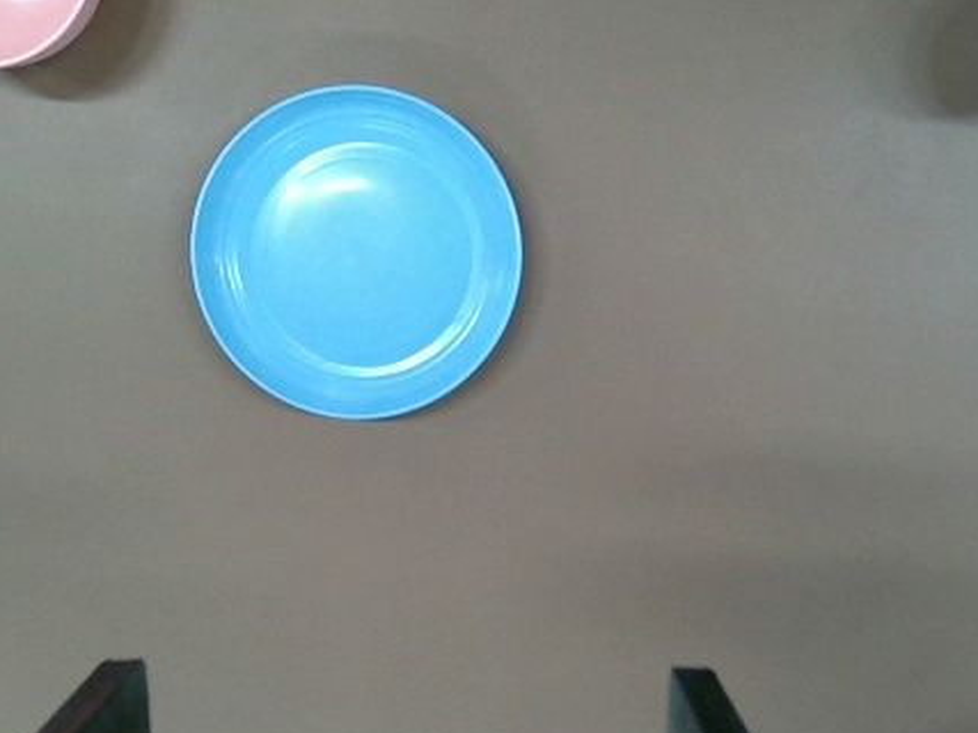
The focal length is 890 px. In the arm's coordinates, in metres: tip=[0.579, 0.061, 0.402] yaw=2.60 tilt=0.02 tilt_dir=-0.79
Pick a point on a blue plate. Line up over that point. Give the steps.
Blue plate: pixel (356, 237)
Where the gripper would land: (467, 389)
Offset right in the picture ≈ -0.066 m
Offset up in the picture ≈ 0.097 m
Picture right, in the arm's axes = (cos(yaw), sin(yaw)) = (cos(2.60), sin(2.60)) = (-0.857, 0.516)
Picture up, in the arm's axes = (-sin(yaw), cos(yaw)) = (-0.516, -0.857)
Move = offset right × picture right + offset up × picture up = -0.066 × (-0.857, 0.516) + 0.097 × (-0.516, -0.857) = (0.007, -0.117) m
New position = tip + move = (0.579, 0.061) + (0.007, -0.117) = (0.586, -0.056) m
Length of the move = √(0.007² + (-0.117)²) = 0.117 m
Lined up before the move (within 0.02 m)? 0.117 ≥ 0.02, so no
